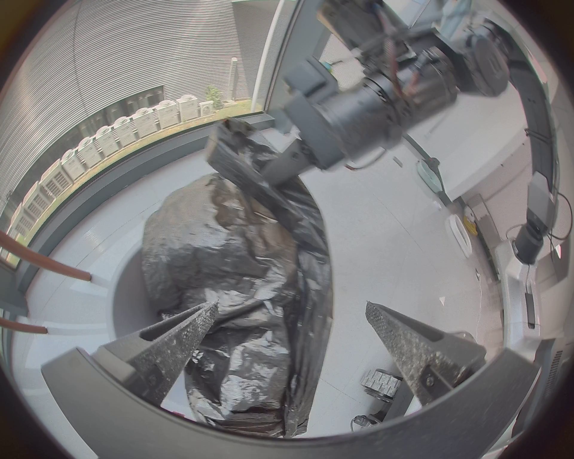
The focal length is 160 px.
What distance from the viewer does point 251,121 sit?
0.617 m

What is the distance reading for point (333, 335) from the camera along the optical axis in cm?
38.0

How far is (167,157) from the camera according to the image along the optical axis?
1.412 feet

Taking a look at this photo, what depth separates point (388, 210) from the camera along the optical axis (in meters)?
0.736

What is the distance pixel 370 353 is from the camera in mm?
378

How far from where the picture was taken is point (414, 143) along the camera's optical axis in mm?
1957

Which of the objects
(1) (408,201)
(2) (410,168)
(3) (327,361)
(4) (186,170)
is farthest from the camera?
(2) (410,168)

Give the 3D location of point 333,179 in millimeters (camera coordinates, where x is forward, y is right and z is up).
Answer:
(682, 217, 234)

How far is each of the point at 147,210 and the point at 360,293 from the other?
719mm

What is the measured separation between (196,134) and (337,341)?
849 millimetres

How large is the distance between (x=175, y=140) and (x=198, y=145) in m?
0.086

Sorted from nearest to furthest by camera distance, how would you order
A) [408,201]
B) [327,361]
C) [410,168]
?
[327,361], [408,201], [410,168]

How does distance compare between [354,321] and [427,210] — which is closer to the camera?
[354,321]

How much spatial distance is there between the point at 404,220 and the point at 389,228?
0.195 m

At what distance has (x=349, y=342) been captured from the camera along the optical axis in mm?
381

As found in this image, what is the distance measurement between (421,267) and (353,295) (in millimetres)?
521

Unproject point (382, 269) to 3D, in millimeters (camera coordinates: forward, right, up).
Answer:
(541, 376, -156)

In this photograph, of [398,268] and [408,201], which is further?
[408,201]

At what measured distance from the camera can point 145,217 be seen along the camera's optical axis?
1.168 feet

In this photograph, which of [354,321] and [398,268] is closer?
[354,321]

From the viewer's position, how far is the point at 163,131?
16.07 inches

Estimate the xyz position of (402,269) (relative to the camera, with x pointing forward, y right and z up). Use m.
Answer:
(0.580, 0.511, -0.176)

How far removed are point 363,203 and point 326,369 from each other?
2.169ft
